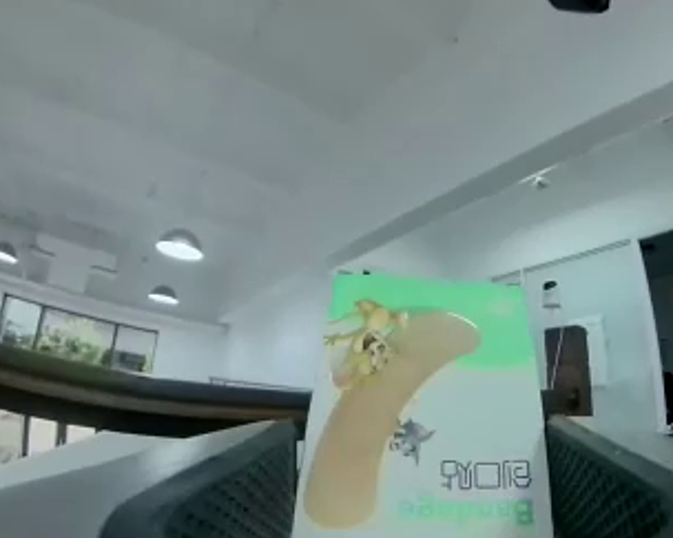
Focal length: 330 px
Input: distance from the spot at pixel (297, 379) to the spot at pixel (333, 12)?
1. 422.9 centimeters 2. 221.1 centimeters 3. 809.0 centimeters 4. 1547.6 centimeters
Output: 1.
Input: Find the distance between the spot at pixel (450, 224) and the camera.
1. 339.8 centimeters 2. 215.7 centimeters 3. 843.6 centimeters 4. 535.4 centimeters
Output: 4.
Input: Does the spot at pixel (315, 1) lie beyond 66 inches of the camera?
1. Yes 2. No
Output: 1.
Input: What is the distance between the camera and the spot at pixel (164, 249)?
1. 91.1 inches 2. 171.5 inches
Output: 2.
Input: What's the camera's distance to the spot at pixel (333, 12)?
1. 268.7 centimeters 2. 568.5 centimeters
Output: 1.
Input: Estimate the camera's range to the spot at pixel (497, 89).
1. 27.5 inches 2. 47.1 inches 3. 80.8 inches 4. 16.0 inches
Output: 3.
